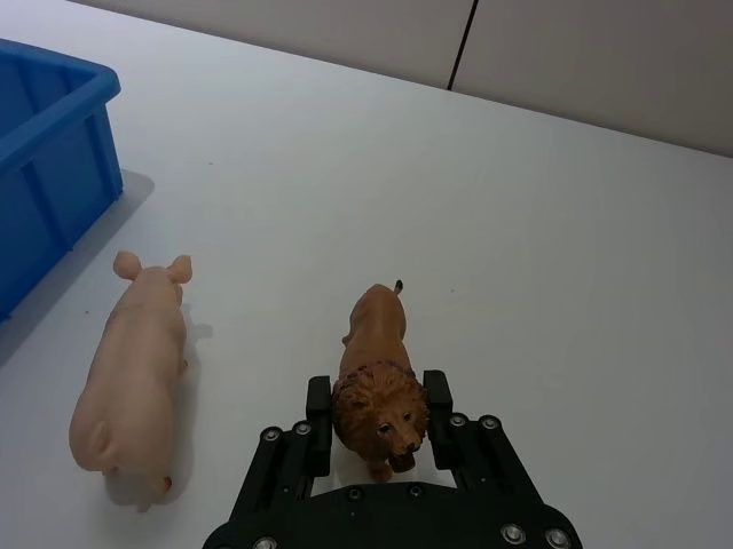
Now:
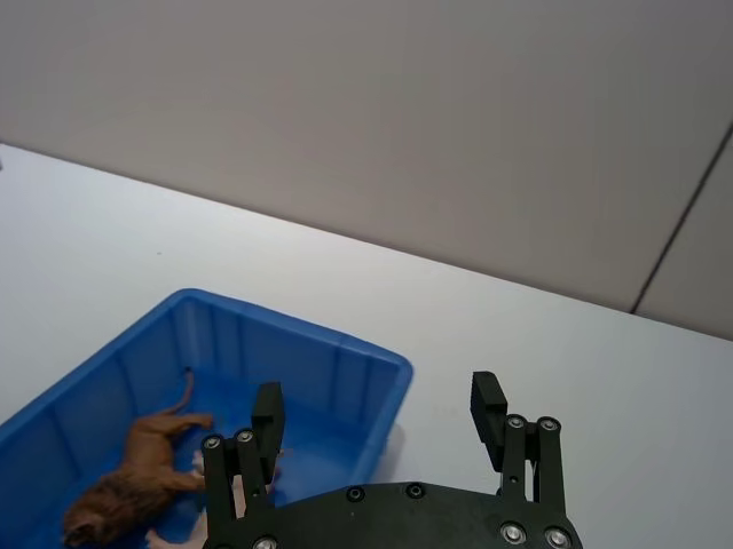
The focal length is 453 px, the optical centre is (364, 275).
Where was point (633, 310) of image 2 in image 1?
[450, 85]
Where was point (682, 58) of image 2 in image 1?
out of view
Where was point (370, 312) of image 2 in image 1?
[140, 84]
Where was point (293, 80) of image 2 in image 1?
out of view
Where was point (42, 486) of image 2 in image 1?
out of view
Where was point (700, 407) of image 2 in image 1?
[488, 159]
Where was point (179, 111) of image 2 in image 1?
out of view
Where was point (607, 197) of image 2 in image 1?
out of view
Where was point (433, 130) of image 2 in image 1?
out of view
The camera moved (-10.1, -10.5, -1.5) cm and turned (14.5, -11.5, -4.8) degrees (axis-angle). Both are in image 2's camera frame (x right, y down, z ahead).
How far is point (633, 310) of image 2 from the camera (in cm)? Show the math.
Match in image 1: (450, 85)
Lens distortion: small
Corrected for the turn = (450, 85) rotated by (-14.5, 11.5, 4.8) degrees = (551, 213)
Disparity in y = 213 - 310 = -97 px
Pixels from centre = 213 - 275 = -62 px
Depth = (focal length * move down - pixels from centre * move ahead) / disparity = (453 * (-10.5) - (-62) * (-1.5)) / (-97) = (-4756.5 - 93) / (-97) = -4849.5 / (-97) = 50.0 cm
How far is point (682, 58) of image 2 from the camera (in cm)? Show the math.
Match in image 1: out of view, so can't triangulate
Depth by eye ~ 37.6 cm
